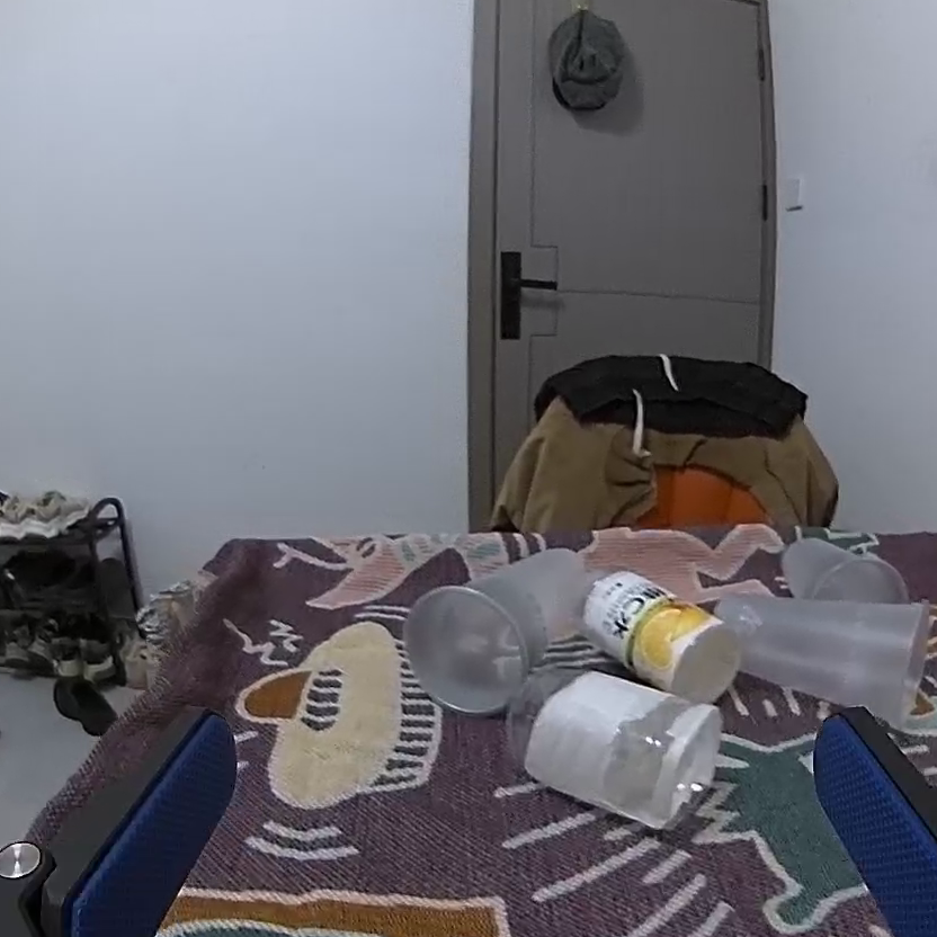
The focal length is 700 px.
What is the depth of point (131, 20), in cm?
138.2
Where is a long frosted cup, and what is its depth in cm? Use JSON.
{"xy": [833, 656], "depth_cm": 41.1}
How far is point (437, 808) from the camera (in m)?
0.35
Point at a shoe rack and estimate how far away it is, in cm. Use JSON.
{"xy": [36, 585], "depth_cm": 160.1}
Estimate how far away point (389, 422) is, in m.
1.85
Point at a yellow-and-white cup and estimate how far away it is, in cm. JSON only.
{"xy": [662, 632], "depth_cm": 44.0}
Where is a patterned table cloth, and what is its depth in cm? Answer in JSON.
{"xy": [402, 910], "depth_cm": 27.3}
